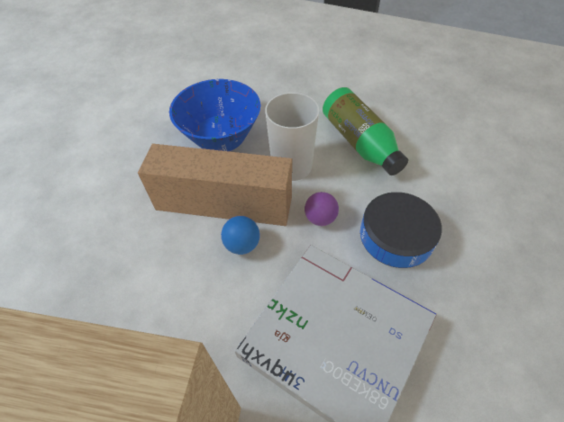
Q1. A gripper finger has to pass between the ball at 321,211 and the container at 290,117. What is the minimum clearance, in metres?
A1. 0.045 m

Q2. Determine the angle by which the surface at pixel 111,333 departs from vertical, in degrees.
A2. 89 deg

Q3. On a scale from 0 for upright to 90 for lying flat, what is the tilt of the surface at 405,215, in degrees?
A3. 90 deg

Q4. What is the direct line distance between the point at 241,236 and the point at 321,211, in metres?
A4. 0.092 m

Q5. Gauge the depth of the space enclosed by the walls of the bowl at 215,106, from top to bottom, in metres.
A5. 0.044 m

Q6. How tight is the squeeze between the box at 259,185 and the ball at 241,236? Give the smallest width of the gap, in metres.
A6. 0.011 m

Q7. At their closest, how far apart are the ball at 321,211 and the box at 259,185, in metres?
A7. 0.019 m

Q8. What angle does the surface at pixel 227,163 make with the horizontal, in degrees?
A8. 0 deg

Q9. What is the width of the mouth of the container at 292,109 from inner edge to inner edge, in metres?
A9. 0.058 m

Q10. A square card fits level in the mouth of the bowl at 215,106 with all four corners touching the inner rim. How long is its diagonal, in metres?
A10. 0.113 m

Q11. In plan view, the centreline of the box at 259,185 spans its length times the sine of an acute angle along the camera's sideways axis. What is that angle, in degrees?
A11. 79 deg

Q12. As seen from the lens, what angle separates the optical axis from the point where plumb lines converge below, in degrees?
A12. 36 deg

